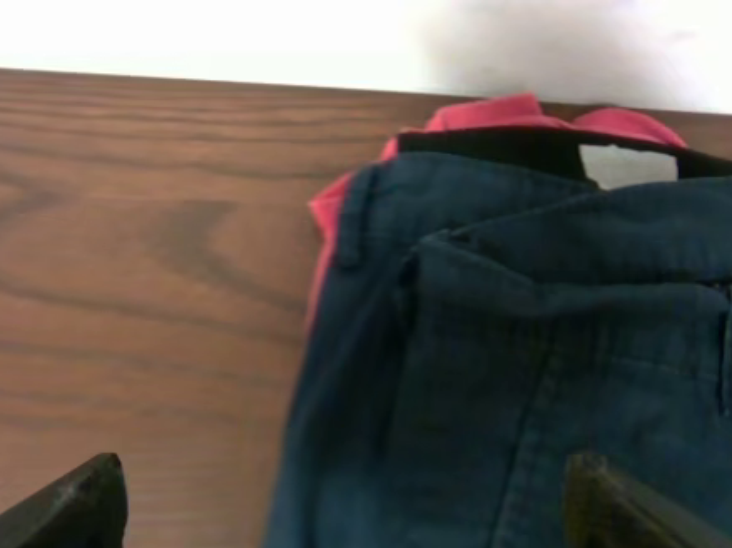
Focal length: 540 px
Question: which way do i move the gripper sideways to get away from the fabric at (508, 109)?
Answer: left

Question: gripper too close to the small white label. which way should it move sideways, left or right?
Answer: left

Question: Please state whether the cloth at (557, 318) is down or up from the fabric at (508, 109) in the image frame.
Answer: down

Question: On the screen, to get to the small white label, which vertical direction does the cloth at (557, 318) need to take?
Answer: up

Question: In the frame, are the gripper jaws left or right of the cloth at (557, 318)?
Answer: left

